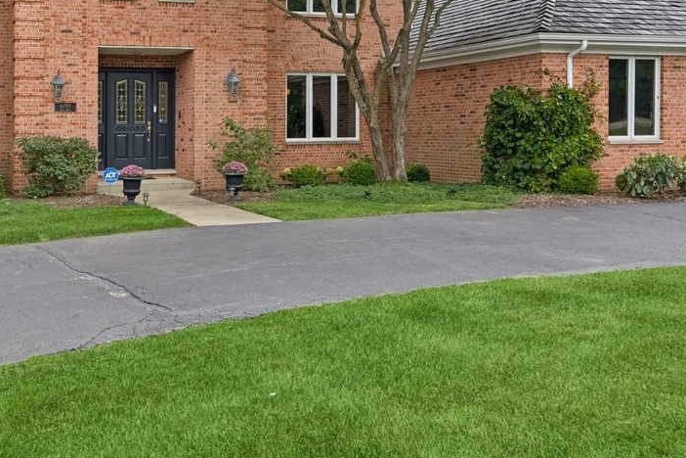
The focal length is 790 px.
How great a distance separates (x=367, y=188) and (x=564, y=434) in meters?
11.9

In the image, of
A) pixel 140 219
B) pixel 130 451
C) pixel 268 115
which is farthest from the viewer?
pixel 268 115

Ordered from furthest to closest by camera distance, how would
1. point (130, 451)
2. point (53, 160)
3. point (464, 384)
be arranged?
1. point (53, 160)
2. point (464, 384)
3. point (130, 451)

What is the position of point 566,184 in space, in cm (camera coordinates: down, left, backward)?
(-93, -412, -1599)

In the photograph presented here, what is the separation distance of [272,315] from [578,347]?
7.25ft

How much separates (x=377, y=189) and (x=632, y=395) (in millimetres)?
11232

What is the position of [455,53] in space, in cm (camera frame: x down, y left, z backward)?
(-407, -252, -1845)

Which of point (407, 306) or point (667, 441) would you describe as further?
point (407, 306)

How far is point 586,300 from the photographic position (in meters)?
7.13

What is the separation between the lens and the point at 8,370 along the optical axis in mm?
4991

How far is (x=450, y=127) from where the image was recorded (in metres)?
19.2

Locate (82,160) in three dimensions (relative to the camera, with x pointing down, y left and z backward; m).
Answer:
(-1.29, 5.01, -14.57)

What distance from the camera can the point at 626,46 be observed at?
668 inches

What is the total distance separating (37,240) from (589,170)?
10676 mm

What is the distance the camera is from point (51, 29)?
1436cm

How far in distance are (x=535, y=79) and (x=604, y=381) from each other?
12.3 metres

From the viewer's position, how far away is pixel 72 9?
14.5 metres

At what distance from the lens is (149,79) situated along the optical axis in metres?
16.5

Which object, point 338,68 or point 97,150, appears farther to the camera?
point 338,68

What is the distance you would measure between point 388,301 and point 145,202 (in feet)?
26.6

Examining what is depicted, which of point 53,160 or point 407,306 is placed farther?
point 53,160

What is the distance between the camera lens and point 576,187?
15977 millimetres

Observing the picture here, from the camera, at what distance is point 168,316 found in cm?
648
